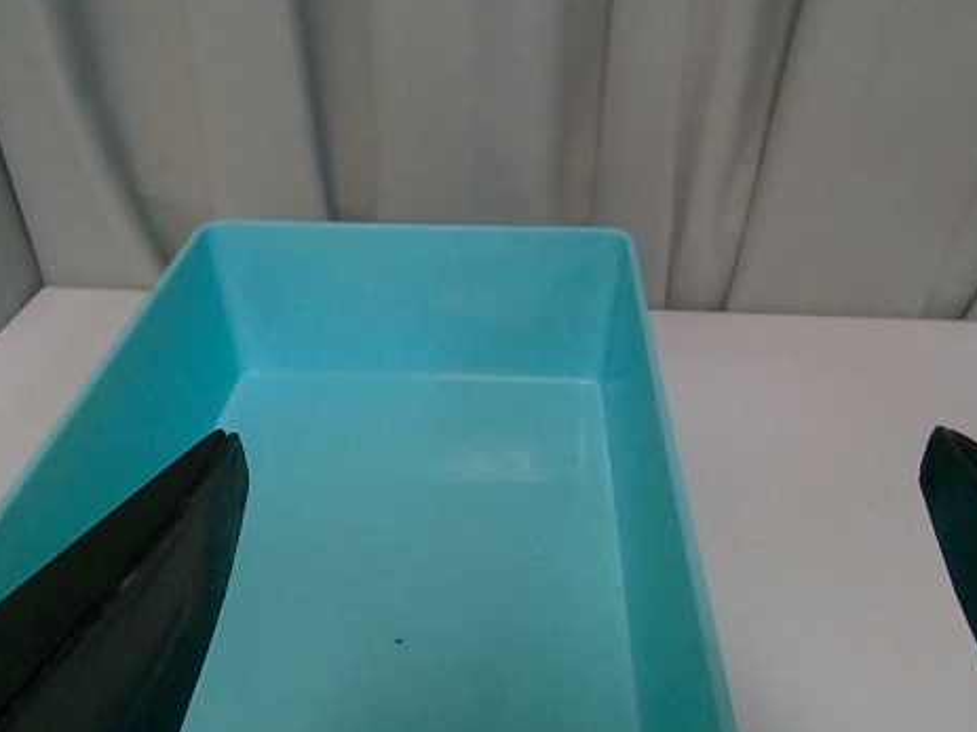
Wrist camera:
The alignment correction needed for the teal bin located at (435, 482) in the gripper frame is 4.0 cm to the left and 25.1 cm down.
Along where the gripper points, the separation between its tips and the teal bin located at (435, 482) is 24.6 cm.
